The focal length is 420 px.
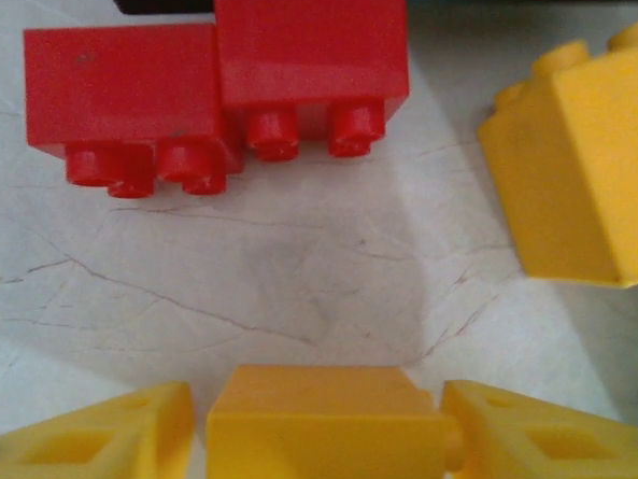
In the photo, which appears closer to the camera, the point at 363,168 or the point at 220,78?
the point at 220,78

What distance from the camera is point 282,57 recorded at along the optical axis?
0.07m

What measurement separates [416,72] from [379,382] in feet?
0.24

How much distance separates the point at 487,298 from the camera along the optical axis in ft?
0.33

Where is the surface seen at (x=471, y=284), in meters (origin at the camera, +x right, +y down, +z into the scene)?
(0.036, 0.011, 0.100)

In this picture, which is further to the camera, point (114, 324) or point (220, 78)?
point (114, 324)

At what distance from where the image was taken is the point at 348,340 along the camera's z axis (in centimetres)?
9.9

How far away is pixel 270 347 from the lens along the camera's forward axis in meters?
0.10

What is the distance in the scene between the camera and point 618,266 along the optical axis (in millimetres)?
71

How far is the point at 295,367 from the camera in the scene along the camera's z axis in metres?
0.10

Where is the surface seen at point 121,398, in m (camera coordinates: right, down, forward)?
(-0.038, 0.030, 0.079)

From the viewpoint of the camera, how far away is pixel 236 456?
6.2cm

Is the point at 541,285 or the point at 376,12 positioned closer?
the point at 376,12

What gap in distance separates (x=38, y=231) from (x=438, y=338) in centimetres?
9.7

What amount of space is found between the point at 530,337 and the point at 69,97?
107mm

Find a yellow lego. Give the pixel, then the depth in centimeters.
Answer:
(324, 431), 6.2 centimeters

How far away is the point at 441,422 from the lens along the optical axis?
0.06m

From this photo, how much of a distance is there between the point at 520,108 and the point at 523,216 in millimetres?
24
